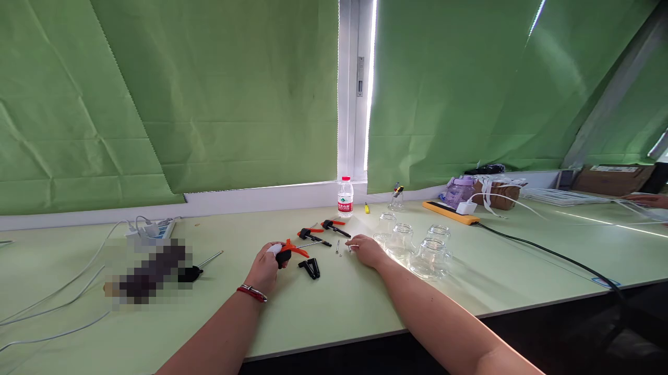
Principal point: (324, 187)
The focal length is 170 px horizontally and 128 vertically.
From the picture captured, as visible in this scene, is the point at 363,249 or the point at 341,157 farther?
the point at 341,157

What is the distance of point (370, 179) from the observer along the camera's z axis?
2.688 feet

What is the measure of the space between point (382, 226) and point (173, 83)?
0.91 m

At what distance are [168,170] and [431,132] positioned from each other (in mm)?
1163

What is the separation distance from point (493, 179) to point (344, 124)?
0.77 metres

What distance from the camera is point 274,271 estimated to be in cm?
32.5

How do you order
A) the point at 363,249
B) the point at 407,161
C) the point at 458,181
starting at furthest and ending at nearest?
1. the point at 407,161
2. the point at 458,181
3. the point at 363,249

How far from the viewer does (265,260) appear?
32.8 cm

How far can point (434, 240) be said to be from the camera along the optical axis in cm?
36.5

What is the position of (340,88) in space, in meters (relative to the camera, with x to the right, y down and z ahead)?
(0.069, -0.556, 0.705)

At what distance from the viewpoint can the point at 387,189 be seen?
33.27 inches

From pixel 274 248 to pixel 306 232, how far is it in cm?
18.9

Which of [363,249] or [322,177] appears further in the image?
[322,177]

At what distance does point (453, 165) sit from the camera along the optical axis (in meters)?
0.91

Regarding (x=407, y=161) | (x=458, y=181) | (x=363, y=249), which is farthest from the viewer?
(x=407, y=161)

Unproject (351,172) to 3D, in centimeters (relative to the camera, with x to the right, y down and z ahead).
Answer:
(14.1, -10.1, 86.3)

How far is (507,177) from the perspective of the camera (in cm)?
76.2

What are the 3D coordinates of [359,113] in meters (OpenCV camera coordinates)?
(0.159, -0.444, 0.757)

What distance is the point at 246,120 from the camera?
25.02 inches

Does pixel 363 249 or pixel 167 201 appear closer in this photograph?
pixel 363 249

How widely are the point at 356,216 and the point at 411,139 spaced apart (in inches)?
21.86

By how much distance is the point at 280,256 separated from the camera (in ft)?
1.23

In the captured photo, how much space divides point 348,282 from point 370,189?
0.56 meters
